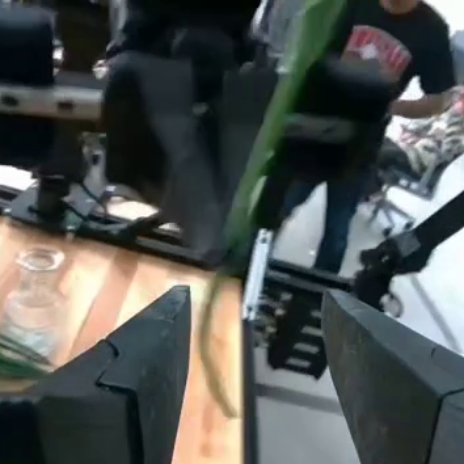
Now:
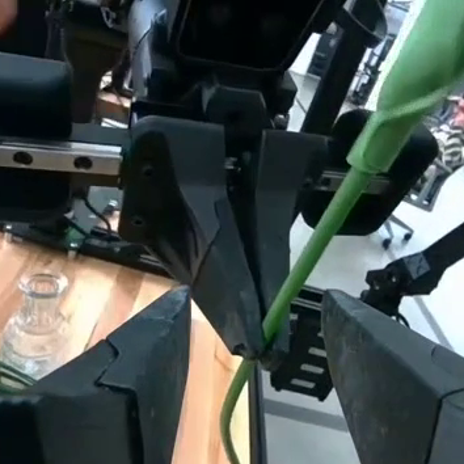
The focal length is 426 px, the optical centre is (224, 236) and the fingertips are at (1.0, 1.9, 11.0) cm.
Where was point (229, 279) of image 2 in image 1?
[197, 196]
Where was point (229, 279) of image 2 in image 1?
[197, 196]
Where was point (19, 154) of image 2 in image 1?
[6, 96]
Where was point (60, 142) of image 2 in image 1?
[44, 86]
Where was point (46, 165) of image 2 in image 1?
[31, 108]
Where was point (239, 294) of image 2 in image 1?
[204, 208]
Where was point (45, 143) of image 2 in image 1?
[30, 86]
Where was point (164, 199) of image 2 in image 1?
[140, 138]
